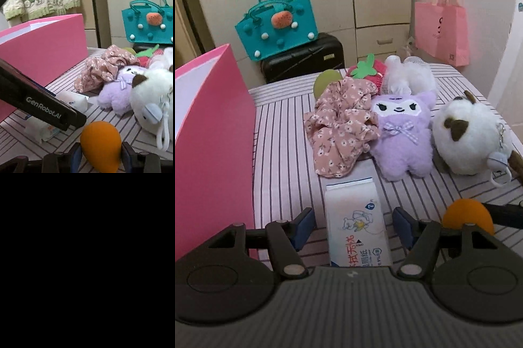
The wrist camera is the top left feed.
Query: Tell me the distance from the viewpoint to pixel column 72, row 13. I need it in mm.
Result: The camera is 1215 millimetres from pixel column 72, row 13.
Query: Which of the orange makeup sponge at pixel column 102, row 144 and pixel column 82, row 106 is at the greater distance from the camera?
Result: Looks like pixel column 82, row 106.
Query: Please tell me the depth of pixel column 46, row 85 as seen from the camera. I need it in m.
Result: Its depth is about 0.311 metres.
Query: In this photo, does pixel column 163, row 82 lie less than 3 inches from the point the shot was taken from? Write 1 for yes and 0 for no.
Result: 0
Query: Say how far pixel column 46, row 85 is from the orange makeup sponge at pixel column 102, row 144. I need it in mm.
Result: 202 millimetres or so.
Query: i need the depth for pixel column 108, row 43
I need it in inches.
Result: Its depth is about 47.5 inches.
